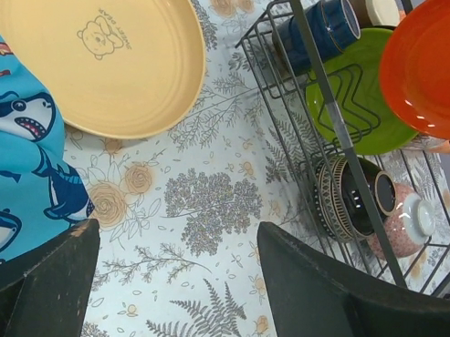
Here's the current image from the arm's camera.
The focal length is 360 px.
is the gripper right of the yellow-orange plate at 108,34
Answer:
Yes.
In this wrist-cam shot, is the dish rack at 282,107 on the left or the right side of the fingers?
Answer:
Right.
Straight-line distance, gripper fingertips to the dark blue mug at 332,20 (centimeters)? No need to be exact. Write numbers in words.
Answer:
Thirty-four centimetres.
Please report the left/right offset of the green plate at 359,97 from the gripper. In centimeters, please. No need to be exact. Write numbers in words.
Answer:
Right by twenty-one centimetres.
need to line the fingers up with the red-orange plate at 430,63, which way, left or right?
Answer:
Right.
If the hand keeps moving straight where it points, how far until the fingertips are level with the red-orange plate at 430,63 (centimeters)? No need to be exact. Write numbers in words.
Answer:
Twenty-four centimetres.
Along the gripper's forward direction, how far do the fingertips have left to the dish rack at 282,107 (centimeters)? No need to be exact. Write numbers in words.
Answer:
Twenty-nine centimetres.
